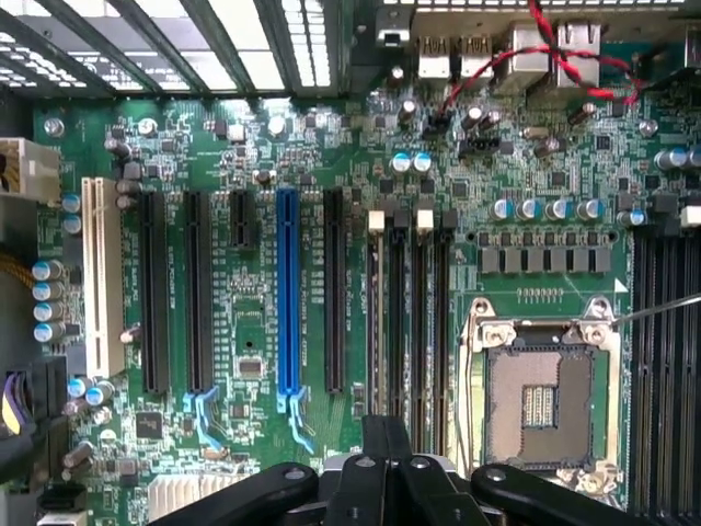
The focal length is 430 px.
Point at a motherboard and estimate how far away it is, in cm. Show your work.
Pixel: (271, 271)
Edge pixels: (38, 310), (632, 290)
Size in the image = √((632 − 38)² + (310 − 290)²) = 594 px
Actual size ≈ 27.1 cm
Distance from the camera = focal length × actual size / size in the image = 430 × 27.1 / 594 = 19.6 cm
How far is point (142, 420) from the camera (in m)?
0.20
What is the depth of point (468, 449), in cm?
20.1
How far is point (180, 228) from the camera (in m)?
0.20
